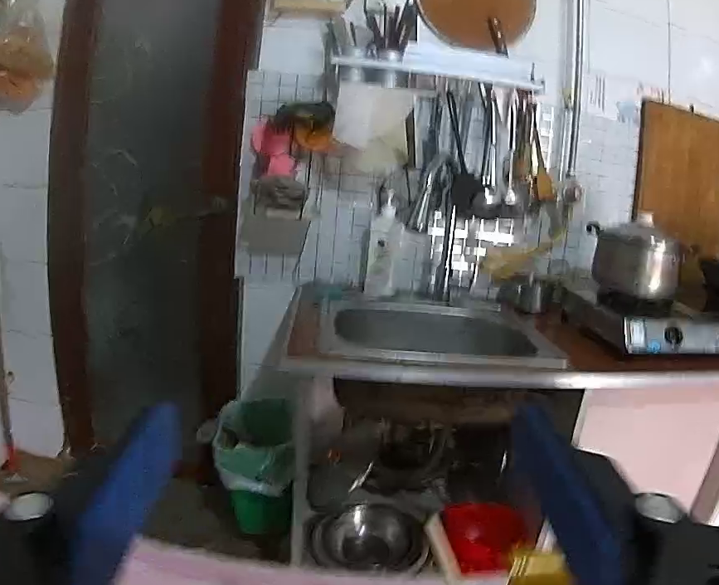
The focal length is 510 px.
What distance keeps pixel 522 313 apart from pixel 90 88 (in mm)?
1452

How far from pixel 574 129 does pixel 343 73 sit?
703mm

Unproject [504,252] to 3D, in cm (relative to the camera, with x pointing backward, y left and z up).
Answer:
(-143.5, -41.8, 11.3)

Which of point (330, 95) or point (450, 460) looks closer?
point (330, 95)

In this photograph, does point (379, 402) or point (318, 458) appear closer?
point (379, 402)

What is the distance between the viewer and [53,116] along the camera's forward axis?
133.1 centimetres

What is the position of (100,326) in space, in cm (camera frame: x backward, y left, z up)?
(-151.6, 83.8, -11.7)

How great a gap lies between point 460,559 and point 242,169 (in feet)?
3.886

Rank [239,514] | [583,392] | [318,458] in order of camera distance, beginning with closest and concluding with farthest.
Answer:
[583,392]
[239,514]
[318,458]

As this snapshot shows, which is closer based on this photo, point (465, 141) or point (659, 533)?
point (659, 533)

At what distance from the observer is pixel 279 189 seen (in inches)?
51.37

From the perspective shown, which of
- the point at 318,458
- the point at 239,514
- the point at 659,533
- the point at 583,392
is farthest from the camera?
the point at 318,458

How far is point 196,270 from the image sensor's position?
1.477 meters

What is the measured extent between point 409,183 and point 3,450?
1.684m

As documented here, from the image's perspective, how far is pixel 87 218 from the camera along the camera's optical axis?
4.690ft

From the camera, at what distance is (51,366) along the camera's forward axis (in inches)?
60.03

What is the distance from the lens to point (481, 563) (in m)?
1.073

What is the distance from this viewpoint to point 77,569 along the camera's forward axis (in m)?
0.067

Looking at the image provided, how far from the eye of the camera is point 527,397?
1.071 m

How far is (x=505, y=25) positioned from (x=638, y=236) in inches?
28.41

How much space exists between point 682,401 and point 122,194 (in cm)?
165.2

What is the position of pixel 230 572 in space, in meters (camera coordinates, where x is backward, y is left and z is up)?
(-0.390, 0.110, -0.246)

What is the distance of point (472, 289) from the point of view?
1.442 meters
